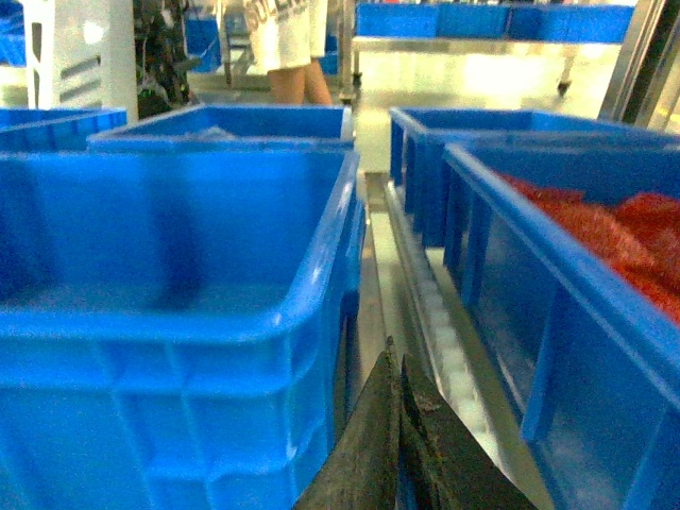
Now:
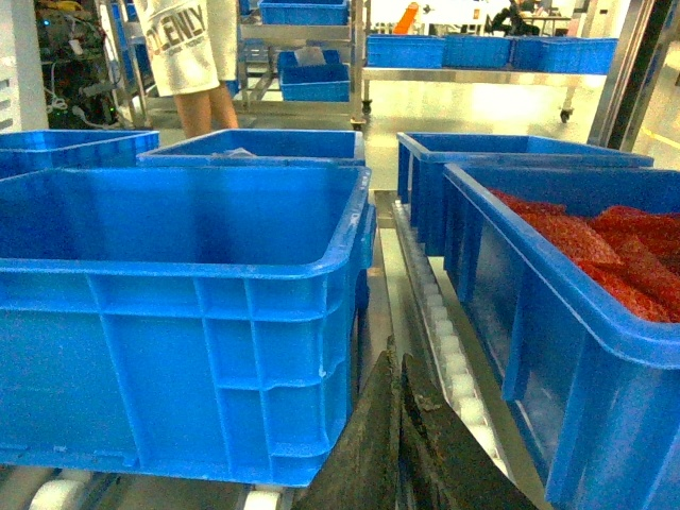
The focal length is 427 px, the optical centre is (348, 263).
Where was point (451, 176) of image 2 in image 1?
[452, 160]
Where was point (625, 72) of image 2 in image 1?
[643, 41]
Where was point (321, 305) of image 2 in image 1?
[284, 369]
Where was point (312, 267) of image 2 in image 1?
[270, 318]
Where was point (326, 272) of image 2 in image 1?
[289, 327]
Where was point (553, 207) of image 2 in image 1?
[568, 194]
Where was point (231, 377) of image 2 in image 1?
[165, 460]
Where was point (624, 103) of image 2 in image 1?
[641, 74]
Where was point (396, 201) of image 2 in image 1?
[389, 183]
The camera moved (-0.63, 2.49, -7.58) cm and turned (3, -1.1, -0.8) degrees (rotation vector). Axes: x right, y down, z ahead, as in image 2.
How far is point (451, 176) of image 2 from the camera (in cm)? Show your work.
Same point in image 1: (452, 160)
Lens distortion: small
Corrected for the turn = (452, 160) rotated by (-3, 1.1, 0.8) degrees = (461, 184)
Parallax in x = 461 - 451 = 10 px
Pixels from centre = 461 - 348 = 113 px
Depth = (focal length * move right - pixels from centre * move ahead) / parallax = (427 * (-0.63) - 113 * (-7.58)) / 10 = (-269.01 - (-856.54)) / 10 = 587.53 / 10 = 58.8 cm
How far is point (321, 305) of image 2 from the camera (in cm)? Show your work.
Same point in image 1: (284, 369)
Lens distortion: small
Corrected for the turn = (284, 369) rotated by (-3, 1.1, 0.8) degrees = (290, 392)
Parallax in y = 392 - 305 = 87 px
Pixels from centre = 392 - 263 = 129 px
Depth = (focal length * move down - pixels from centre * move ahead) / parallax = (427 * 2.49 - 129 * (-7.58)) / 87 = (1063.23 - (-977.82)) / 87 = 2041.05 / 87 = 23.5 cm
